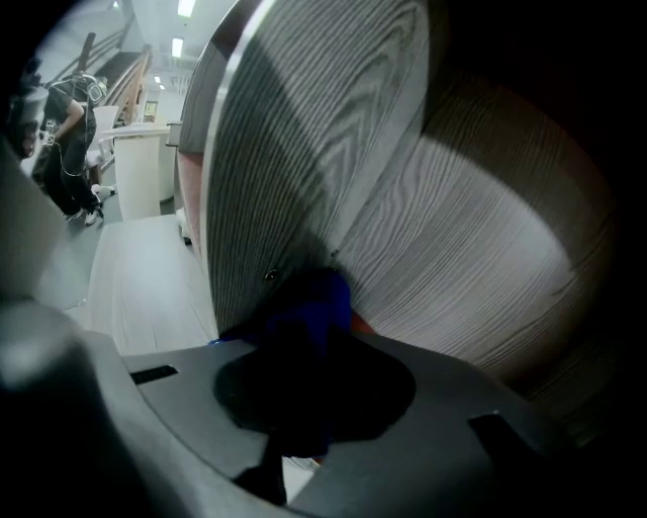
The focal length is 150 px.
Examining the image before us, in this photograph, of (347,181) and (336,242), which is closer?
(347,181)

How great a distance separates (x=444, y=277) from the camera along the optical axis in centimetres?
10.8

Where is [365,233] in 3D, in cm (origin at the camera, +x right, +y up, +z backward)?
(4.4, 2.2, -14.9)

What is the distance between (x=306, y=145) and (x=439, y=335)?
17.8 cm

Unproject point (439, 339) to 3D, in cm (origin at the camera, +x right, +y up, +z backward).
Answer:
(11.3, -8.2, -11.5)

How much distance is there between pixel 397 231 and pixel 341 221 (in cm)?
6.0

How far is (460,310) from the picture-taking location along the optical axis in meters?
0.10

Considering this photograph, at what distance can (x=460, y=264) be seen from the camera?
0.10 m

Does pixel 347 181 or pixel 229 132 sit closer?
pixel 229 132

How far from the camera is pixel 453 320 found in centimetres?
10.6

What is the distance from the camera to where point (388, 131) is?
70mm

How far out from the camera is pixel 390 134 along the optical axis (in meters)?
0.07

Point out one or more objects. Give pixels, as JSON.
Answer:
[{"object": "blue cloth", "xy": [315, 303]}]

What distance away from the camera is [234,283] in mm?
68

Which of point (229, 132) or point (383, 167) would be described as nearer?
point (229, 132)

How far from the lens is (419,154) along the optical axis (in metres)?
0.10

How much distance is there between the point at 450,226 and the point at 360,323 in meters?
0.14

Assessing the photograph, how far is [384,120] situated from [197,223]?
0.12 meters
